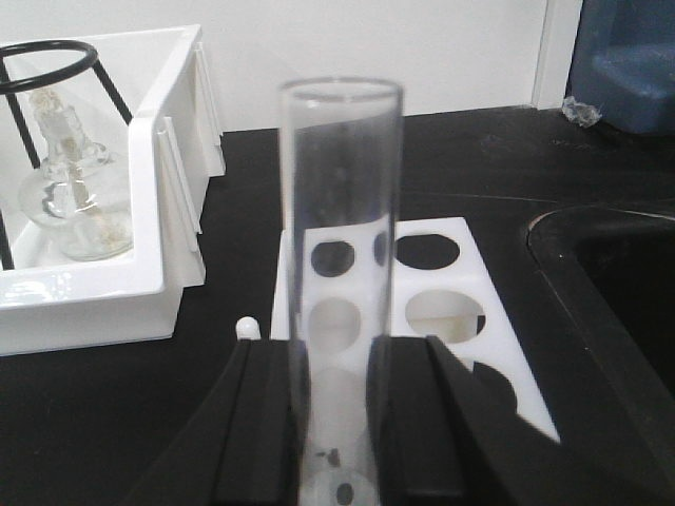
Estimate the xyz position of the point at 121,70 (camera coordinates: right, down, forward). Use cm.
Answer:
(-17.1, -13.2, 40.4)

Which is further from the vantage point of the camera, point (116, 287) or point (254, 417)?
point (116, 287)

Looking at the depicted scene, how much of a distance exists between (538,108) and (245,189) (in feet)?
0.977

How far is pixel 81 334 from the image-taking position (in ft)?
0.944

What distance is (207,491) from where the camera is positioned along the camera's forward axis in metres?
0.066

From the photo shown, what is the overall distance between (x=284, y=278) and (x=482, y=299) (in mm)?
120

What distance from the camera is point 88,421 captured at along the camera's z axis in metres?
0.254

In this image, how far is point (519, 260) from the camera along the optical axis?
0.333 metres

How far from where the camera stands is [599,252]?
0.353m

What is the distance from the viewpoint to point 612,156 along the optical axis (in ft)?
1.414

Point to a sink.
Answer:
(622,306)

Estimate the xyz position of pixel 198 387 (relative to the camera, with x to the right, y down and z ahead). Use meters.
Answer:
(-0.073, 0.074, 0.267)

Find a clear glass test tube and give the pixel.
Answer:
(339, 211)

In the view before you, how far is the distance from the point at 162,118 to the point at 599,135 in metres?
0.369

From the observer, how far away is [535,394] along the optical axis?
251 millimetres

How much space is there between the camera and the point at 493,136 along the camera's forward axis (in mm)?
475

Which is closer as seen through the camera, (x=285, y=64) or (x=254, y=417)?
(x=254, y=417)

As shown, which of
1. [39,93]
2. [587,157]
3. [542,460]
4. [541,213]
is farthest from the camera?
[587,157]

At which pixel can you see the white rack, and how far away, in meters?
(455, 286), 0.311 meters

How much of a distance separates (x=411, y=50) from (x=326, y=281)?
443mm
